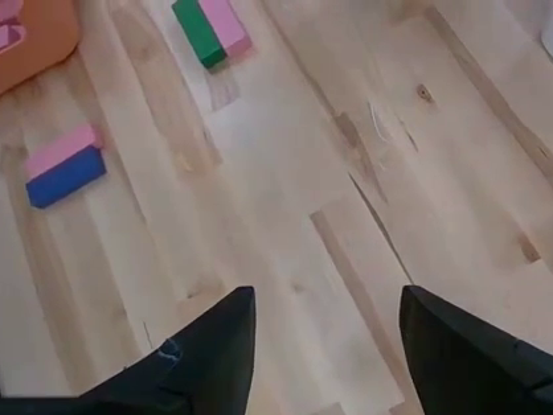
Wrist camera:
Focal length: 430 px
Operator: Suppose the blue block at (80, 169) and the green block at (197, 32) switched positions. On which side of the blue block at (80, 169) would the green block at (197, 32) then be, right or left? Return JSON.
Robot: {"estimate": "left"}
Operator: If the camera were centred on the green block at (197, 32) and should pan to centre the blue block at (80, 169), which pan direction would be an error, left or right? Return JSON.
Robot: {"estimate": "right"}
